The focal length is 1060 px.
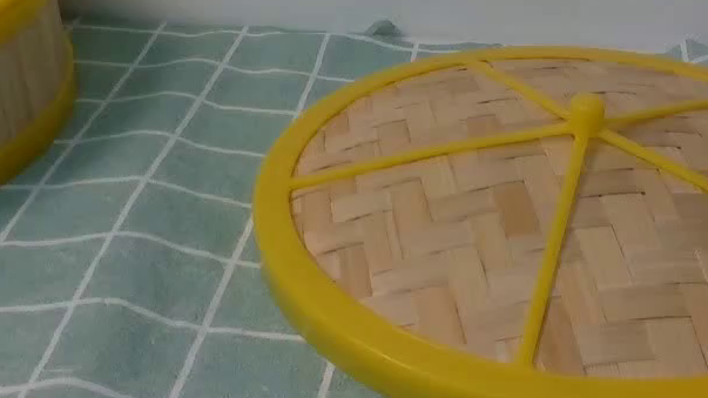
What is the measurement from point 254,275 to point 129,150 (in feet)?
0.357

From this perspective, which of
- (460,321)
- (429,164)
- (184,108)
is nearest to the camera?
(460,321)

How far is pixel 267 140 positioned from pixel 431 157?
0.097 metres

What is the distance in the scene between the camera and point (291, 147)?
456 mm

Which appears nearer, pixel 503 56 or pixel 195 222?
pixel 195 222

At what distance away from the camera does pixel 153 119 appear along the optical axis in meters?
0.503

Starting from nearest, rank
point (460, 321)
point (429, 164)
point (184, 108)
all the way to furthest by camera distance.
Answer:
point (460, 321), point (429, 164), point (184, 108)

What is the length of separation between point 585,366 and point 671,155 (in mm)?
121

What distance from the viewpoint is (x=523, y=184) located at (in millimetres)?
400

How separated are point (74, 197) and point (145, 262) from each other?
58mm

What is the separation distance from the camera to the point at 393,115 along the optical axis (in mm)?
463

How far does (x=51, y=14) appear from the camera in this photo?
0.492 metres

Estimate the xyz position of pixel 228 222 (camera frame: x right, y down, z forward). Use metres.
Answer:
(-0.051, 0.010, 0.435)

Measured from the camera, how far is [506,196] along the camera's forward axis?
39.6 centimetres

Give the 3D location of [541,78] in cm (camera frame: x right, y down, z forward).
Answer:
(8.6, -5.5, 48.3)

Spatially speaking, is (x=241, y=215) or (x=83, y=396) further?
(x=241, y=215)

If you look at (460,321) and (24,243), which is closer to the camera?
(460,321)

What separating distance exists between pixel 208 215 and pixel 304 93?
0.369 ft

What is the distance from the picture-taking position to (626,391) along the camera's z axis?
0.324 meters

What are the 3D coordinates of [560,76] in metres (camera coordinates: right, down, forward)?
(0.094, -0.056, 0.483)

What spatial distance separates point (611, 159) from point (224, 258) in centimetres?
15.5

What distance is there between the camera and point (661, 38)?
56.7 cm

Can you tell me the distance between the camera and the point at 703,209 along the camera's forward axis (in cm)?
38.8
